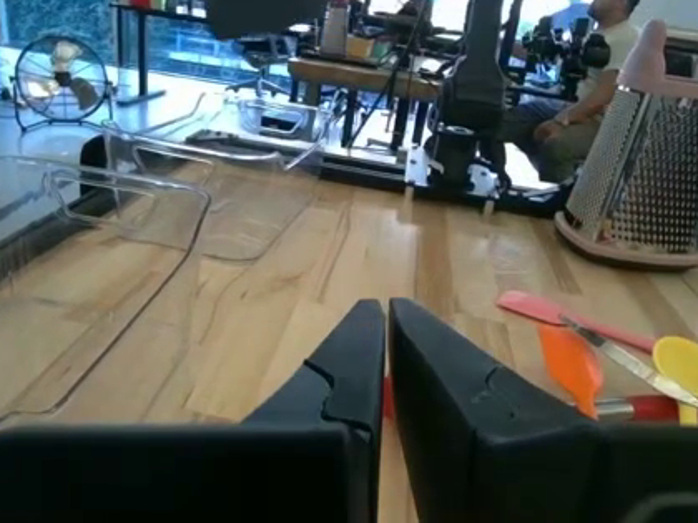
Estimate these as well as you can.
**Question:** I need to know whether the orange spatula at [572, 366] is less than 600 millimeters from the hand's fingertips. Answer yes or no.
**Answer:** Yes

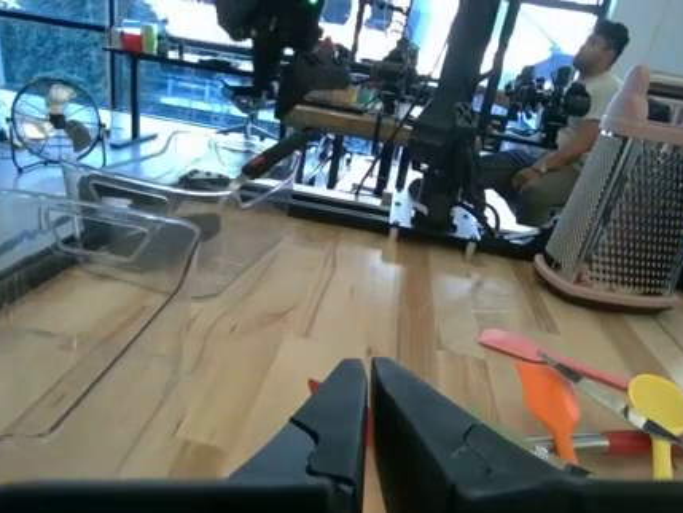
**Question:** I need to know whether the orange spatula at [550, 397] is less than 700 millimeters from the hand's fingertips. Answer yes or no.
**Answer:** Yes

